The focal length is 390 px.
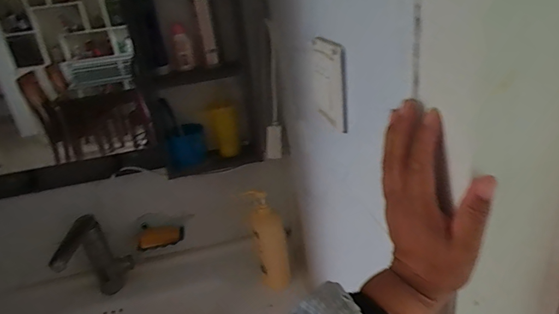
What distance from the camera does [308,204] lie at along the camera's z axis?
40.86 inches

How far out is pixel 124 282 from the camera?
40.92 inches

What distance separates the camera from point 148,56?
1.066 m

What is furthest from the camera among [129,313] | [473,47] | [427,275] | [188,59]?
[129,313]

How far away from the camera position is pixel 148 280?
3.481ft

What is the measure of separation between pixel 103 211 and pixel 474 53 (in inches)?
38.10

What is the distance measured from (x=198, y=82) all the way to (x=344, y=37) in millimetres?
362

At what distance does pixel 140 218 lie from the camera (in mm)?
1048

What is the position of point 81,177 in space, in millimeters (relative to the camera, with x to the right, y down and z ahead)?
(-486, 50, 955)

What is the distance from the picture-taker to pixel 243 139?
1018 millimetres

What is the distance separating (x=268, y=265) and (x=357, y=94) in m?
0.493

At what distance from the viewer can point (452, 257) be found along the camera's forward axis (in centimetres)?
30.6

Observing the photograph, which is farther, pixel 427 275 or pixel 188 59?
pixel 188 59

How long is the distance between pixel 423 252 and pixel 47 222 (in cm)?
96.2

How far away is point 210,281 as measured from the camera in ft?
3.598

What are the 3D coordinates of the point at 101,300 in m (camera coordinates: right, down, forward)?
(-0.465, 0.375, 1.020)

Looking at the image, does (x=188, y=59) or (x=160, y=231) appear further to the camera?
(x=160, y=231)

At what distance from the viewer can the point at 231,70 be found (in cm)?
95.5

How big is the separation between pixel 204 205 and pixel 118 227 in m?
0.232

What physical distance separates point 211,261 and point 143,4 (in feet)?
2.307

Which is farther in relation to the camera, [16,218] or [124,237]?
[124,237]

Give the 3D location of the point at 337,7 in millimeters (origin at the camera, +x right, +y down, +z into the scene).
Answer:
(128, -332, 863)

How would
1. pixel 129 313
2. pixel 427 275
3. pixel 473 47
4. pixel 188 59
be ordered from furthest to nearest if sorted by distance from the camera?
pixel 129 313, pixel 188 59, pixel 427 275, pixel 473 47
